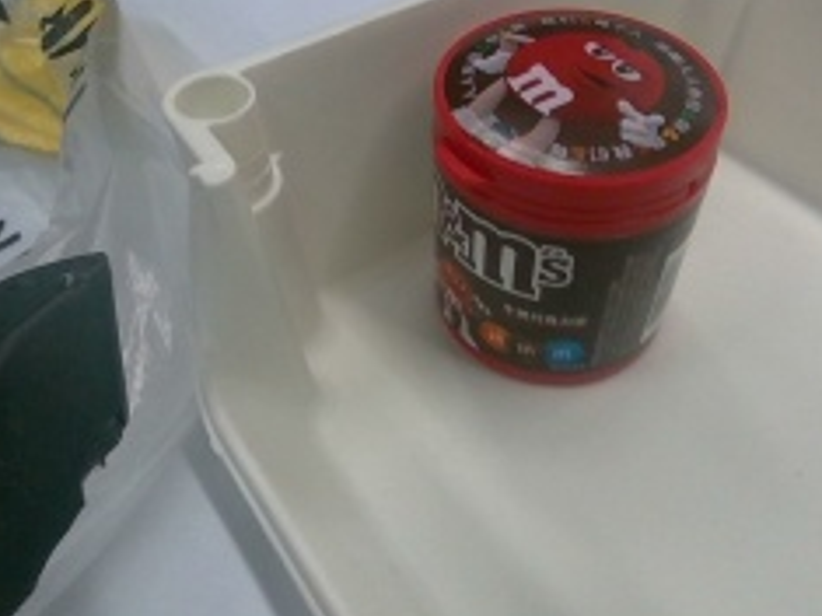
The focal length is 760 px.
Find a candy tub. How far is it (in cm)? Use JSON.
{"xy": [571, 190], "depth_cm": 14.8}
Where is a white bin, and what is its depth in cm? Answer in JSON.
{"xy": [809, 516], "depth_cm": 17.5}
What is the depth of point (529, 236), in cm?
16.0
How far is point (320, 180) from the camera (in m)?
0.193
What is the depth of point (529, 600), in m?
0.163
